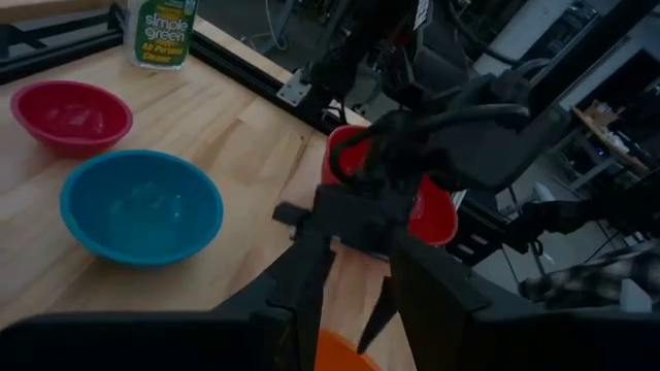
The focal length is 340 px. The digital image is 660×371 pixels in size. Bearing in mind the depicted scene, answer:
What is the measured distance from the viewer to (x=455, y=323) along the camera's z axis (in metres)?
0.065

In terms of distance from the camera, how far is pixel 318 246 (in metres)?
0.091

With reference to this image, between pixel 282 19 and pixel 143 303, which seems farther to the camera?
pixel 282 19

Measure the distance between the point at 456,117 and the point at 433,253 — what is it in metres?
0.163

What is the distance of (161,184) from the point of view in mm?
413

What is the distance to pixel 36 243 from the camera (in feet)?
1.106

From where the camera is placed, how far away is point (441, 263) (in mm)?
80

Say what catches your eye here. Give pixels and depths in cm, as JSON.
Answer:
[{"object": "blue bowl", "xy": [139, 206], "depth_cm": 40.1}]

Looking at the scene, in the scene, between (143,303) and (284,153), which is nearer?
(143,303)

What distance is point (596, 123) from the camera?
160.28 inches

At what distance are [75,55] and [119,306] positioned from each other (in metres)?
0.421

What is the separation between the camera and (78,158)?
418 mm

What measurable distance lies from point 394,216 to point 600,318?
24.9cm

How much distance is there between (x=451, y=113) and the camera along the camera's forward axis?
22.7cm

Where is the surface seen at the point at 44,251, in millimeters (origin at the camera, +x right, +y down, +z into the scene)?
(-293, 64, 336)

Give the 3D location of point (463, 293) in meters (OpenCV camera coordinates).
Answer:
(0.026, 0.021, 0.066)

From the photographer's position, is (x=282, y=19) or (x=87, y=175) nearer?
(x=87, y=175)

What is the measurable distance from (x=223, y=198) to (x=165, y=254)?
13.0 centimetres
